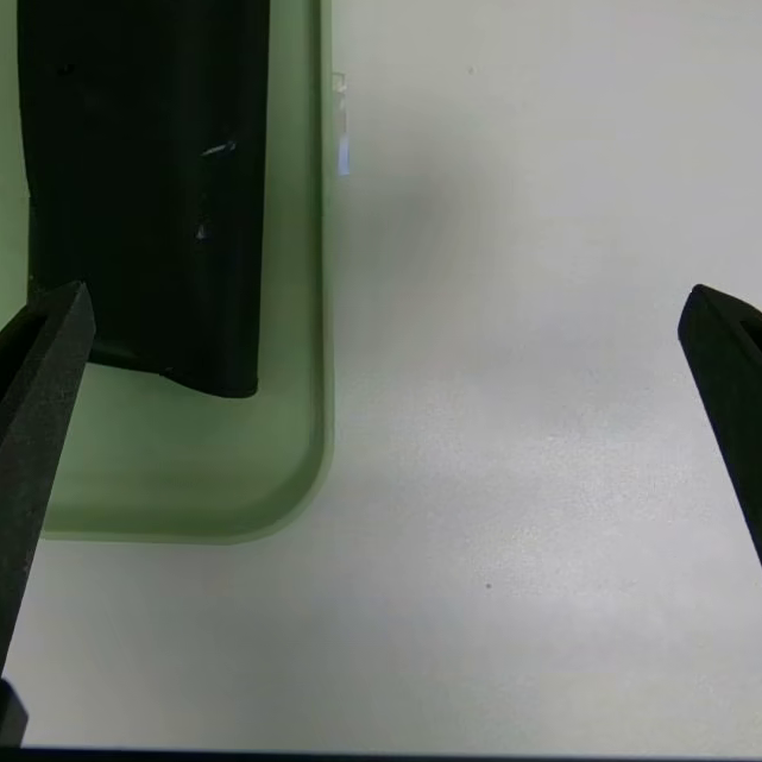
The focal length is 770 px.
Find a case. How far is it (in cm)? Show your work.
Location: (145, 151)
Edge pixels: (24, 150), (266, 155)
Size in the image = √((266 − 24)² + (155 − 150)²) = 242 px
Actual size ≈ 6.4 cm
Depth = focal length × actual size ÷ size in the image = 770 × 6.4 ÷ 242 = 20.4 cm
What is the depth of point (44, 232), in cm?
21.0
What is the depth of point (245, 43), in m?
0.198
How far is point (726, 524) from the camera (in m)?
0.233
